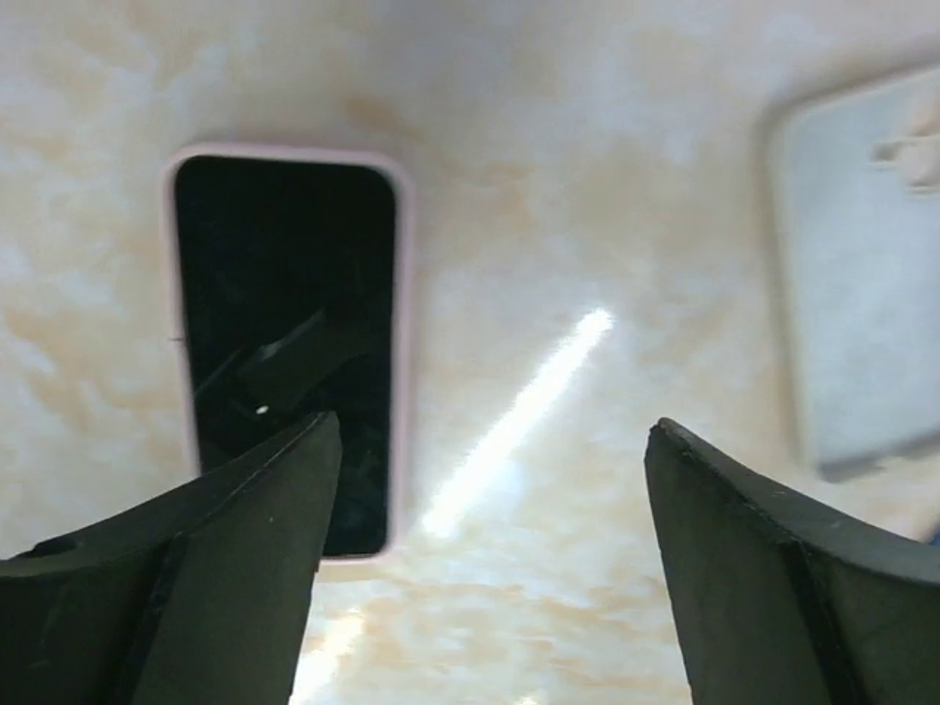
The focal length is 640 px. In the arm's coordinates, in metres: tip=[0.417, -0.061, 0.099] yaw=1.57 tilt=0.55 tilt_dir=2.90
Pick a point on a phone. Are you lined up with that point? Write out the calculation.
Phone: pixel (287, 221)
Spot straight below the gripper: (452, 330)
Error right in the picture: about -0.052 m
Error up in the picture: about 0.041 m
Picture right, in the arm's axes = (cos(yaw), sin(yaw)) = (cos(1.57), sin(1.57)) = (0.001, 1.000)
Picture up, in the arm's axes = (-sin(yaw), cos(yaw)) = (-1.000, 0.001)
Move = error right * picture right + error up * picture up = -0.052 * (0.001, 1.000) + 0.041 * (-1.000, 0.001) = (-0.041, -0.052) m
Target = tip + move = (0.417, -0.061) + (-0.041, -0.052) = (0.376, -0.113) m
Length of the move = sqrt((-0.041)^2 + (-0.052)^2) = 0.066 m
Lined up (within 0.02 m)? 0.066 >= 0.02, so no
